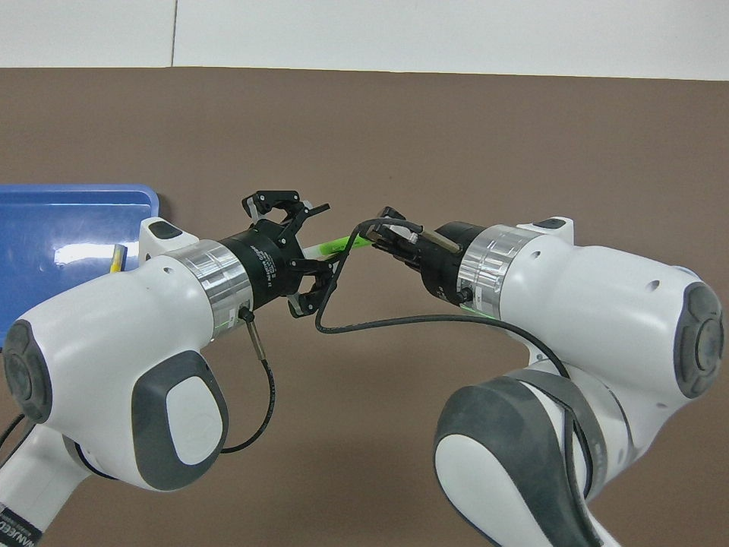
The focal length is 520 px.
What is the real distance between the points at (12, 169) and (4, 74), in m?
0.183
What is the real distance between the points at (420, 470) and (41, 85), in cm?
93.8
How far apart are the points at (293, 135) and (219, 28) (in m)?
0.241
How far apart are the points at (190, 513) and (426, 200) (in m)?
0.635
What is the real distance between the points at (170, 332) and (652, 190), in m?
0.822
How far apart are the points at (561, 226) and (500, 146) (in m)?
0.507
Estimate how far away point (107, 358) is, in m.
0.362
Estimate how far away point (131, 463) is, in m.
0.387
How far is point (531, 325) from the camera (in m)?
0.382
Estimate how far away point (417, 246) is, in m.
0.480
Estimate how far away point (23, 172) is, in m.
0.897
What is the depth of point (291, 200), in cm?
57.3
